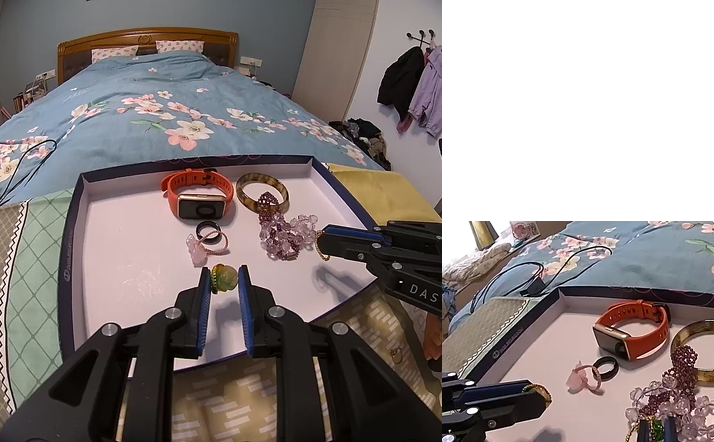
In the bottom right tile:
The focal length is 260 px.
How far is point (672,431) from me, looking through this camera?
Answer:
3.8 inches
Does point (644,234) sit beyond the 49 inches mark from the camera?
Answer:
no
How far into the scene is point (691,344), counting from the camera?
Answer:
7.7 inches
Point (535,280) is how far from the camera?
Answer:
29.8 inches
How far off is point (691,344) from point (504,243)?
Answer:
94.6 inches
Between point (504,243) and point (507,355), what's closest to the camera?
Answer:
point (507,355)
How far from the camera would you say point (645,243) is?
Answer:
21.2 inches
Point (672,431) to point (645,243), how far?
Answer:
20.2 inches
